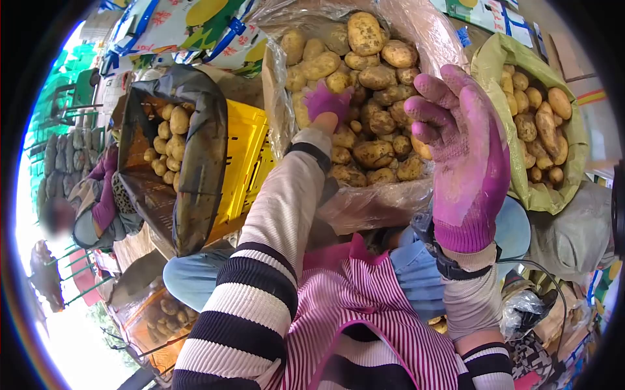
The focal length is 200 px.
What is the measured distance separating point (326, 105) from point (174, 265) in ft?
1.693

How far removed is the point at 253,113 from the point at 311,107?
14.6cm

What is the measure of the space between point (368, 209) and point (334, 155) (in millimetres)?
164

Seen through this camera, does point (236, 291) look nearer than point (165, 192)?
Yes

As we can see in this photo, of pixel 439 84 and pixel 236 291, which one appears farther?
pixel 236 291

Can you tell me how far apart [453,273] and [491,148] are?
0.440ft

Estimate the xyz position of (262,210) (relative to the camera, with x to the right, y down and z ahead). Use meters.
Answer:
(-0.071, 0.000, 0.234)

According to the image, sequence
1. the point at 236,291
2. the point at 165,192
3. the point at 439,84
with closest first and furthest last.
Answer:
1. the point at 439,84
2. the point at 236,291
3. the point at 165,192

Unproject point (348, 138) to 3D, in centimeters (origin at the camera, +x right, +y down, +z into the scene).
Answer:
(6.9, -18.7, 49.7)

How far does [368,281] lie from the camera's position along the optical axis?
35.8cm

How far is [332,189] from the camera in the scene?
1.229 ft

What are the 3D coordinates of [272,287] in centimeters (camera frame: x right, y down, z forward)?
(-4.8, 7.5, 18.0)

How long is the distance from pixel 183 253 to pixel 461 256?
0.540 metres

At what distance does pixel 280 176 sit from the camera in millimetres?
262

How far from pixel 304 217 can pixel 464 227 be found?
19.1 cm

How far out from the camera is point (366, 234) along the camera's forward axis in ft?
2.062

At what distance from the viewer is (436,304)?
0.288 m

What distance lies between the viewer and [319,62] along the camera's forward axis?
37.6 centimetres

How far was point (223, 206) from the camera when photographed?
20.76 inches

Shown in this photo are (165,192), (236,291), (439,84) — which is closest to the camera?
(439,84)

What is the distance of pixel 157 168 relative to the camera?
56.1cm

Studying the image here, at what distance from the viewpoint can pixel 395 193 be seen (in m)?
0.375
